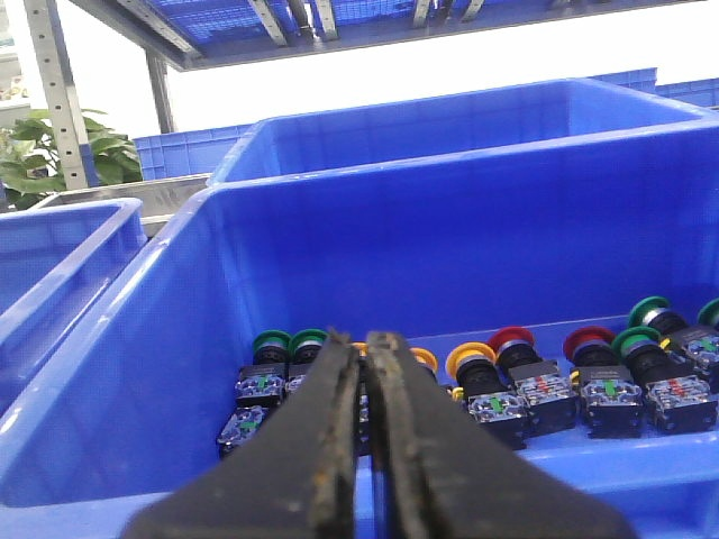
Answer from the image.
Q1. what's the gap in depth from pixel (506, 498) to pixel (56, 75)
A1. 1.213 metres

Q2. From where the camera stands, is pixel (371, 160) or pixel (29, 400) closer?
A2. Pixel (29, 400)

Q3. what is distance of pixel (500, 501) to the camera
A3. 0.060 metres

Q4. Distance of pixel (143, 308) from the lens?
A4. 0.286 metres

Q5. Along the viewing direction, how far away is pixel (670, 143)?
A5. 0.423 metres

